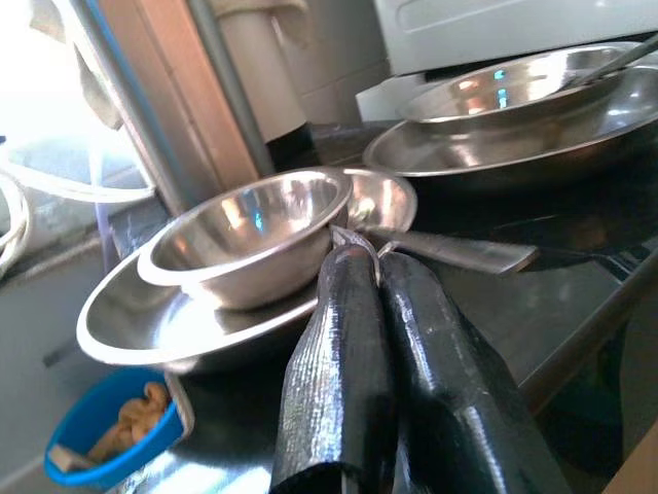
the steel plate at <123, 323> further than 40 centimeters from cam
no
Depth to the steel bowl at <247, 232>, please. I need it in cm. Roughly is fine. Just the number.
25
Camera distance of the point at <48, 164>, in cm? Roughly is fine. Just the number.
48
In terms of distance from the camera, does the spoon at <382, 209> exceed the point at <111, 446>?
no
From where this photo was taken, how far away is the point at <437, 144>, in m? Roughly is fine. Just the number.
0.26
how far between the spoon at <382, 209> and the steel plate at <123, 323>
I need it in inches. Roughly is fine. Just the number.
6
